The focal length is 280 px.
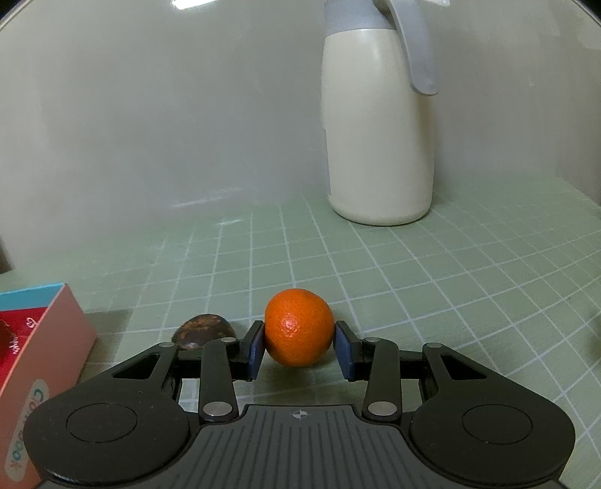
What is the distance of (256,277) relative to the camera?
0.243 meters

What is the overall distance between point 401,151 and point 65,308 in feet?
1.041

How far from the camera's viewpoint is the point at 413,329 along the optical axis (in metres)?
0.170

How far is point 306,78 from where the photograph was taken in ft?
1.020

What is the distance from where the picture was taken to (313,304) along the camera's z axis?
0.135 m

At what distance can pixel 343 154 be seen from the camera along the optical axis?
266 millimetres

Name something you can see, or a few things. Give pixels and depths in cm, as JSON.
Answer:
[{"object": "green checked table", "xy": [432, 285], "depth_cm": 20.3}, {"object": "jug", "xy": [379, 124], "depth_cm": 22.9}]

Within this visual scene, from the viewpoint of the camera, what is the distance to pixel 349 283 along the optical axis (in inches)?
8.63

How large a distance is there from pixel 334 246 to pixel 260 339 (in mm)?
160

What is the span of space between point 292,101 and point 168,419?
1.204ft

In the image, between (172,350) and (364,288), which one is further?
(364,288)

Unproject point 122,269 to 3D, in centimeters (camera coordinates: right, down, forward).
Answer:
(-20.7, 1.0, 28.4)

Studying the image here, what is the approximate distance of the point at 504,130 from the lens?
0.355 metres

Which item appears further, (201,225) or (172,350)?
(201,225)

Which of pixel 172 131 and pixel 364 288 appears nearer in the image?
pixel 364 288

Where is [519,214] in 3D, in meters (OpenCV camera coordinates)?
(0.288, -0.061, 0.281)

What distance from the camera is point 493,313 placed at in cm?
16.6

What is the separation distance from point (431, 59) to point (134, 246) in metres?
0.393
